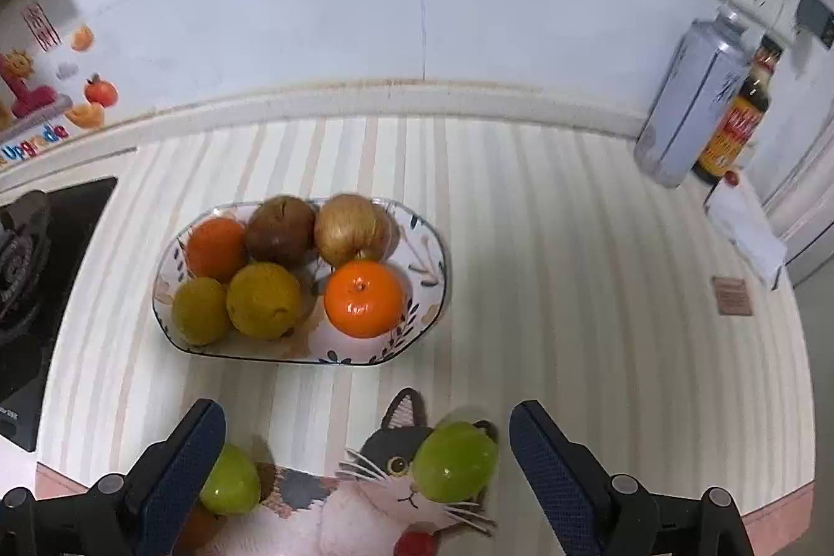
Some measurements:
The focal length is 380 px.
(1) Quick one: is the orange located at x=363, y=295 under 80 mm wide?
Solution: Yes.
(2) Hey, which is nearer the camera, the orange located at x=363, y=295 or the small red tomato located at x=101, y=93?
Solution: orange
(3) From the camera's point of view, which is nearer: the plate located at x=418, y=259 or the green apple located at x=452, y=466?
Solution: green apple
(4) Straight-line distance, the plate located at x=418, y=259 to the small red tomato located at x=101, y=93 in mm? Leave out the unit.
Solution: 499
